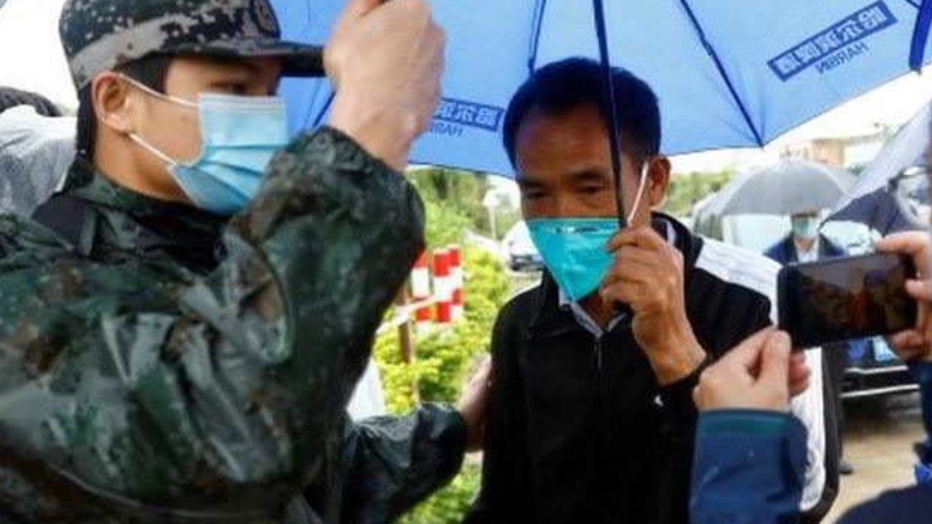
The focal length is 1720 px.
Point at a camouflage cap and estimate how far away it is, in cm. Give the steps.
Position in the image: (174, 18)
Edges: (63, 12), (320, 51)
Span in pixels = √((320 − 63)² + (51 − 12)²) = 260 px
Actual span ≈ 28.0 cm
Depth = focal length × actual span / span in pixels = 1720 × 28.0 / 260 = 185.2 cm
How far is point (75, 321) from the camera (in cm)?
161.4
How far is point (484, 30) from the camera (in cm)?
270.7
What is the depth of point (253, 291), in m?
1.552
